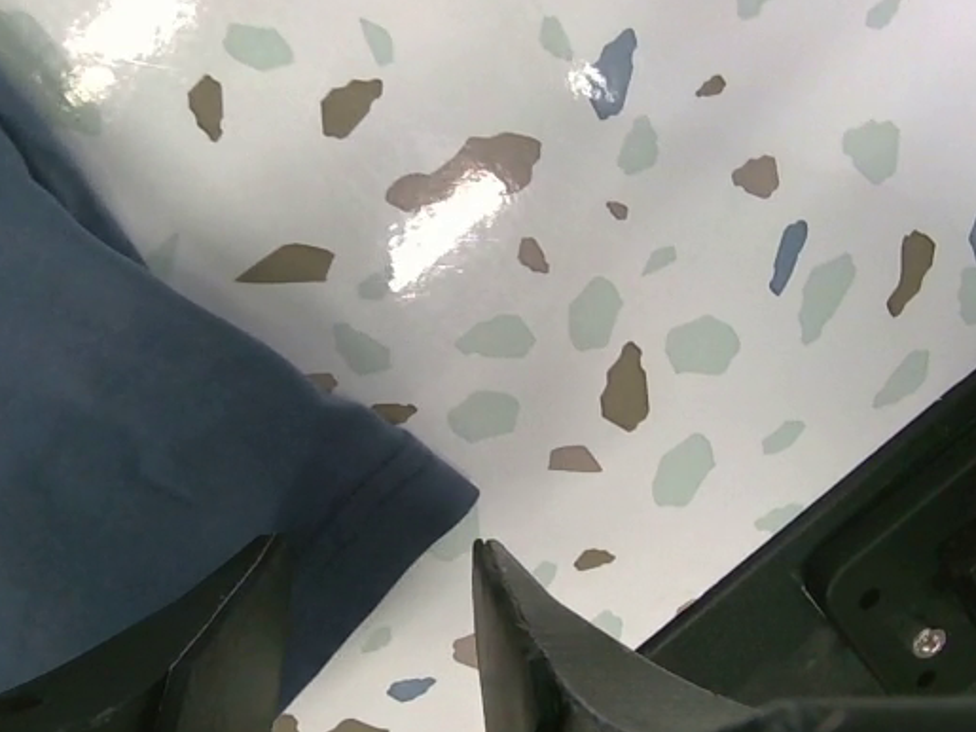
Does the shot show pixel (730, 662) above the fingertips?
no
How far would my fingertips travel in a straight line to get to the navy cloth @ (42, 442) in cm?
approximately 6.9cm
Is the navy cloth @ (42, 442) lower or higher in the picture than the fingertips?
higher
